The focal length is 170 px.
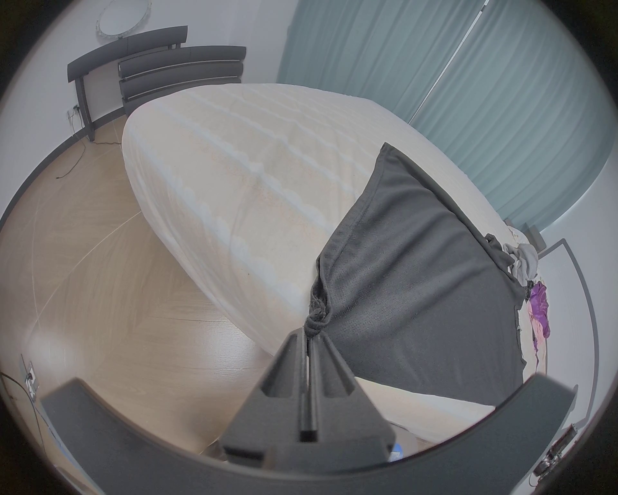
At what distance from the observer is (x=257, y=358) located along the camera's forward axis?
42.2 cm

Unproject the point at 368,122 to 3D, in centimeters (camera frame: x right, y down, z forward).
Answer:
(19.5, -40.2, 44.2)

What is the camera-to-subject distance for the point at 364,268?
14.2cm

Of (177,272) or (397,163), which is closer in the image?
(397,163)

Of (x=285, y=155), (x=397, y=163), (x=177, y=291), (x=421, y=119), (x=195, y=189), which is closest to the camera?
(x=195, y=189)

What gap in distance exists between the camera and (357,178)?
0.230 meters

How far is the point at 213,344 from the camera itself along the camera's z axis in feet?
1.314

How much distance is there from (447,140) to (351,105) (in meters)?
1.200

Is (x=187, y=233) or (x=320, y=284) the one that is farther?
(x=187, y=233)

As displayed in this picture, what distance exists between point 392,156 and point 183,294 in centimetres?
66.1

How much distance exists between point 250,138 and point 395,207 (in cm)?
21.9

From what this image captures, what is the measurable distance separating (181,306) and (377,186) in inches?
23.00

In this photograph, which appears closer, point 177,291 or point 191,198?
point 191,198

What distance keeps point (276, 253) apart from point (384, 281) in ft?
0.330

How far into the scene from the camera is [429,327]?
0.441 ft

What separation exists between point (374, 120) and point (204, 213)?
66.1cm

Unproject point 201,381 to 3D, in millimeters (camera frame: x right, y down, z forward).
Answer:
(-297, 373, 338)

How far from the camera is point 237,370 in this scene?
0.388 metres

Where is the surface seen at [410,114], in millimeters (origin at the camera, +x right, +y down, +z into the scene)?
(897, -1171, 1074)

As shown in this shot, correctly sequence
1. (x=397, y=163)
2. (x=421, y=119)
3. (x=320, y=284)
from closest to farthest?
(x=320, y=284)
(x=397, y=163)
(x=421, y=119)

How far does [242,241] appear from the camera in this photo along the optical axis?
0.138 m

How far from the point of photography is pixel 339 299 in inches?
4.89

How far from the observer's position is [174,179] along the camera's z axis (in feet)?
0.495
